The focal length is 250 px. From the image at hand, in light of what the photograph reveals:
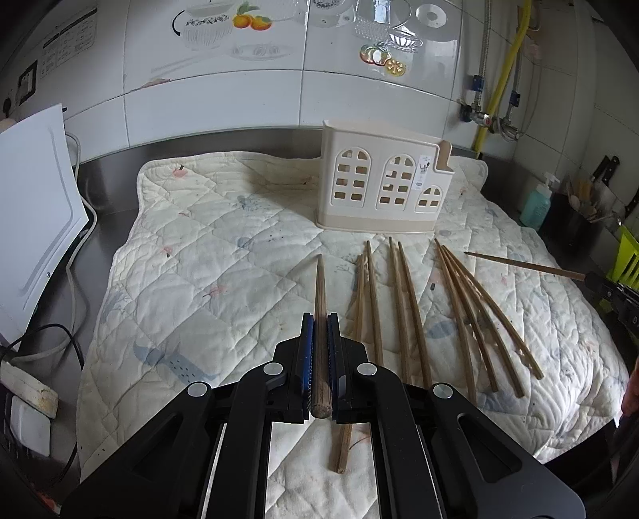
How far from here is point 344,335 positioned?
214 mm

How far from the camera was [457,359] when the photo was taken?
0.645 feet

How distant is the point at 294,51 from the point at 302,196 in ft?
0.871

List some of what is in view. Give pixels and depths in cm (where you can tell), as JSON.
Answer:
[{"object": "cream utensil holder", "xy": [383, 192], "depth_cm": 31.0}, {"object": "quilted mat", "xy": [192, 256], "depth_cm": 27.4}, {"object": "white board", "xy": [36, 216]}]

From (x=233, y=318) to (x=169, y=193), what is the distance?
29.5 cm

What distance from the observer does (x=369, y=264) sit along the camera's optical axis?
0.288 m

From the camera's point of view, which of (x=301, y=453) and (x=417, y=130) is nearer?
(x=301, y=453)

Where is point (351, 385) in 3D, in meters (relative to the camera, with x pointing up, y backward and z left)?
(-0.039, -0.068, -0.009)

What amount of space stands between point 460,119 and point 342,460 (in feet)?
2.122

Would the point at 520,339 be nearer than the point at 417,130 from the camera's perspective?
Yes

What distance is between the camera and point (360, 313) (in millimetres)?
232

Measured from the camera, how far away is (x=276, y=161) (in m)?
0.386

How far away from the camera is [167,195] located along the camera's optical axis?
1.199ft

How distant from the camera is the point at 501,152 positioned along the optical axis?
1.725ft

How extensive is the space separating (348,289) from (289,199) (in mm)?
211

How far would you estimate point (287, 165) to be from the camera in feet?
1.295

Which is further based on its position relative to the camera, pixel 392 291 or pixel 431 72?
pixel 431 72

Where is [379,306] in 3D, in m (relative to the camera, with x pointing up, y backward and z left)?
(-0.050, -0.244, -0.058)
